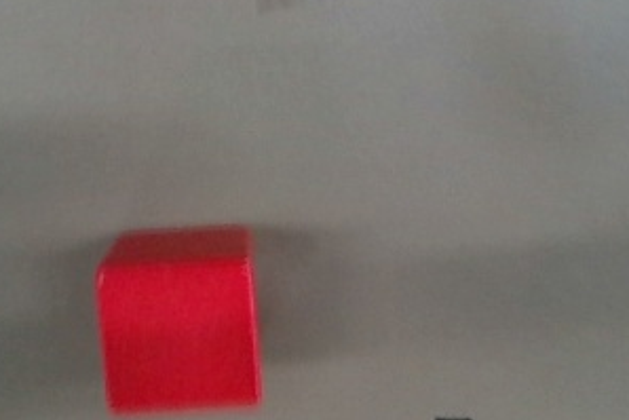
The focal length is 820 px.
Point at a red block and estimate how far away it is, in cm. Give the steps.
Position in the image: (172, 288)
Edge pixels: (172, 231), (183, 407)
Span in the image = sqrt((183 - 172)^2 + (407 - 231)^2) = 176 px
Real span ≈ 5.9 cm
Distance = focal length * real span / span in the image = 820 * 5.9 / 176 = 27.5 cm
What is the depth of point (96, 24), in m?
0.289
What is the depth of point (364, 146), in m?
0.296
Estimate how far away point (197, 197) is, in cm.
29.8
